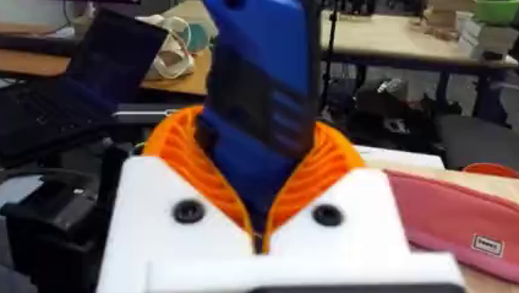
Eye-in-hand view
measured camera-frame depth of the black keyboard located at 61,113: 36.0 inches
